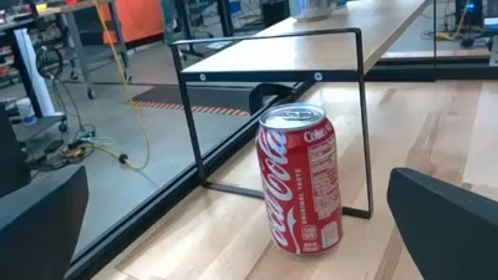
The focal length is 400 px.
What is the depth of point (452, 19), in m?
0.722
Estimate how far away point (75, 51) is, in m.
4.857
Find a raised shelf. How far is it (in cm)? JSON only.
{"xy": [299, 47], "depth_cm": 42.3}
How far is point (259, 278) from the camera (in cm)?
33.9
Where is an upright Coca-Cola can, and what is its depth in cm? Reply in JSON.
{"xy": [301, 177], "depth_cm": 31.5}
